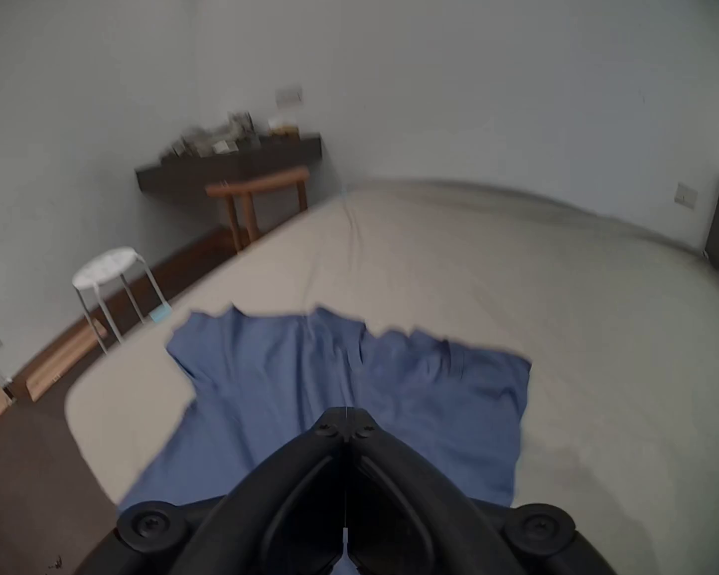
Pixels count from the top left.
Is it the case that the spot at (511, 213) lies farther from the camera than the spot at (186, 420)? Return JSON. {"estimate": true}
whether the spot at (513, 331) is farther from the viewer than the spot at (507, 255)
Return JSON. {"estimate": false}
Compute the depth of the spot at (554, 423) in camera coordinates. Give it in mm. Return JSON. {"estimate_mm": 278}
Relative to the camera, is the spot at (142, 243) nearer than the spot at (572, 222)? Return JSON. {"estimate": false}
